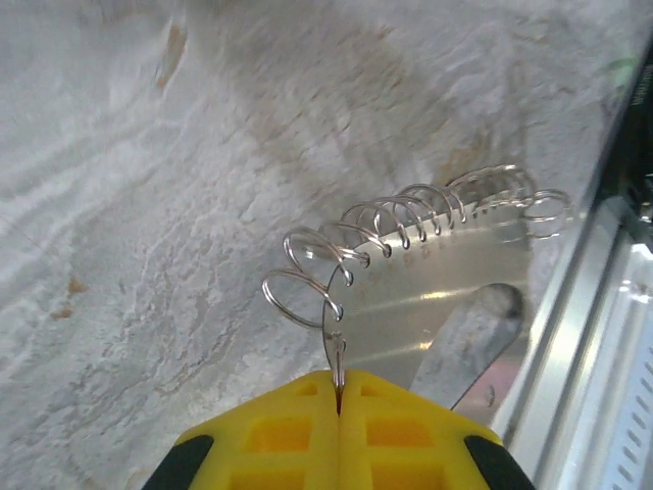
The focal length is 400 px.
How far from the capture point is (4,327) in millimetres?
102

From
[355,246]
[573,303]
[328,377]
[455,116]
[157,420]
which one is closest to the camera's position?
[328,377]

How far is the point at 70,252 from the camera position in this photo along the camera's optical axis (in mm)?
110

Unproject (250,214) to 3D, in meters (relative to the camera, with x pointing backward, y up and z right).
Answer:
(-0.136, 0.010, -0.027)

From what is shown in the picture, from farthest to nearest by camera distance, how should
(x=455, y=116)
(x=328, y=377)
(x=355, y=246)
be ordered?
(x=455, y=116)
(x=355, y=246)
(x=328, y=377)

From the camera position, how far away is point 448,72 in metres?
0.188

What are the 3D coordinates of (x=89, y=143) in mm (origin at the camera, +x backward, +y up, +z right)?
(-115, 30, -70)

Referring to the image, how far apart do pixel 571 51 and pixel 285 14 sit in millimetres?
191

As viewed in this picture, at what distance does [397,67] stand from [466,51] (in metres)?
0.048

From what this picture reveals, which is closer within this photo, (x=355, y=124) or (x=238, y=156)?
(x=238, y=156)

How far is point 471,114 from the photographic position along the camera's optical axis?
7.59 inches

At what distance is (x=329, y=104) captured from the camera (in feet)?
0.507

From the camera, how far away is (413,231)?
16.7cm

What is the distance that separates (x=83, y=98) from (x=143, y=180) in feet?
0.092

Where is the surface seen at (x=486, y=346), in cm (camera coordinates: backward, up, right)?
(-18.3, -4.6, 7.1)

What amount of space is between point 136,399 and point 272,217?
70 millimetres

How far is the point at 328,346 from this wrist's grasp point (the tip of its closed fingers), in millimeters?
49

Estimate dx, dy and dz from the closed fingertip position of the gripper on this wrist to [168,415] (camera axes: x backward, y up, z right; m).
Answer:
(-0.025, -0.016, -0.050)

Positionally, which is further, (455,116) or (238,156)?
(455,116)

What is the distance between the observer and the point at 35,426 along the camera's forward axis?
103 mm

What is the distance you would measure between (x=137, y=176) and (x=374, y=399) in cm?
9.5

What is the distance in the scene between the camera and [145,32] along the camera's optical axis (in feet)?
0.409

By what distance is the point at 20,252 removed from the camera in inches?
4.13

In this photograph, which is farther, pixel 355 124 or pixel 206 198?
pixel 355 124

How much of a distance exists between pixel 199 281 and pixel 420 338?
0.092 m

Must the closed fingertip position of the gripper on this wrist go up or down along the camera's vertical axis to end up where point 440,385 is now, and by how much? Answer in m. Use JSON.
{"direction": "down", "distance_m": 0.024}

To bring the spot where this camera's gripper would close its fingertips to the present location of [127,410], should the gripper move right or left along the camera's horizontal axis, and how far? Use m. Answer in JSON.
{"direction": "left", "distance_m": 0.060}
